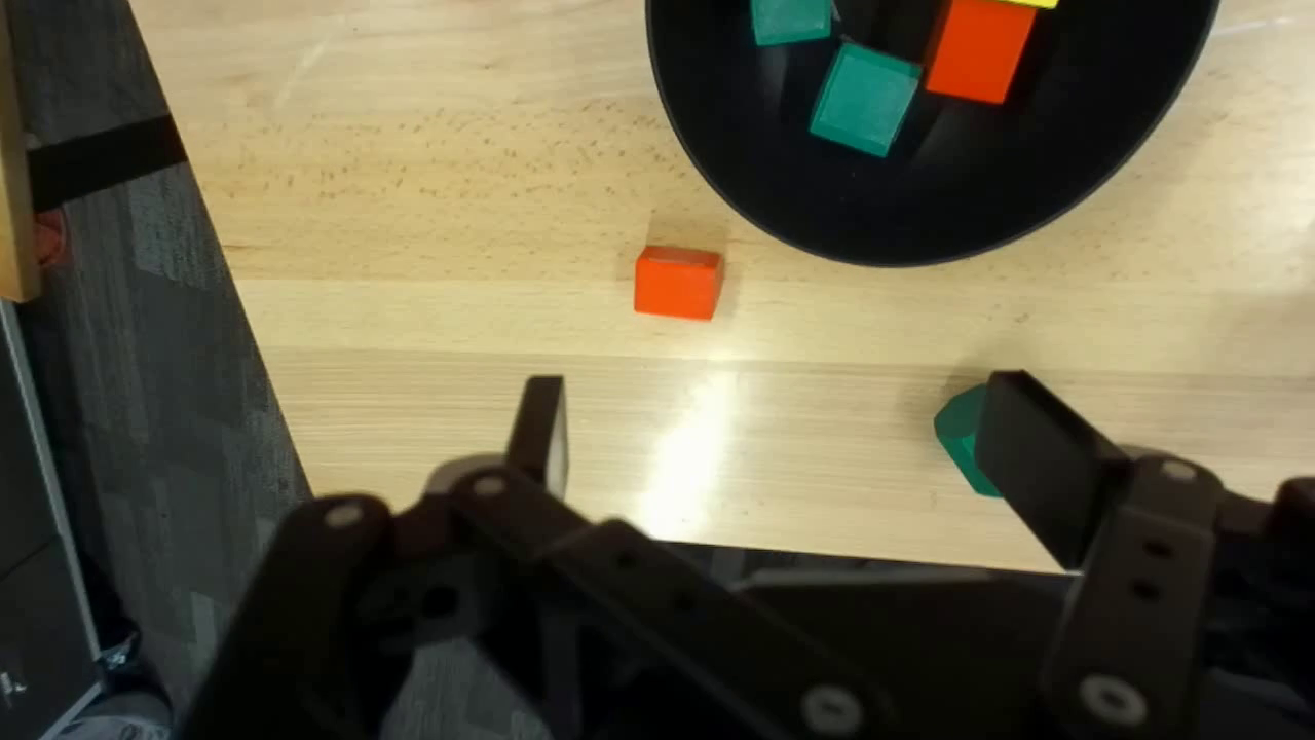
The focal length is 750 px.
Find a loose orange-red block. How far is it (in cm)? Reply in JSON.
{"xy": [677, 288], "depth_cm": 34.8}
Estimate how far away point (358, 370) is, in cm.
43.7
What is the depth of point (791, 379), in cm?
38.2
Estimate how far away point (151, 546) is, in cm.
192.7
